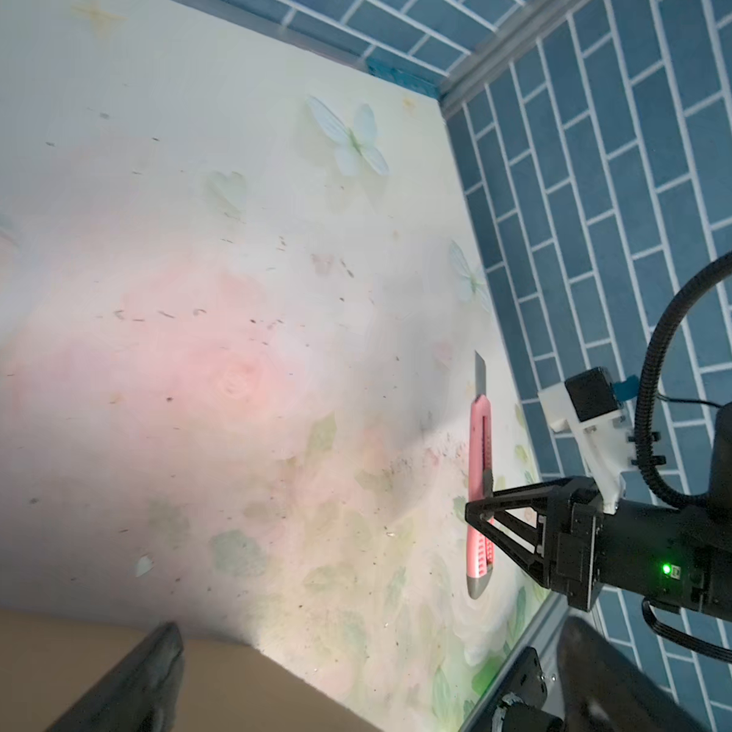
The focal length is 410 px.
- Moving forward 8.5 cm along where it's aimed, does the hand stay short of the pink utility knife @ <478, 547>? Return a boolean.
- true
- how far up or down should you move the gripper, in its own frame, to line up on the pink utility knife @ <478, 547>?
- down 163 mm
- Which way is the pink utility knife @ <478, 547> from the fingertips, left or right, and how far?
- right 94 mm
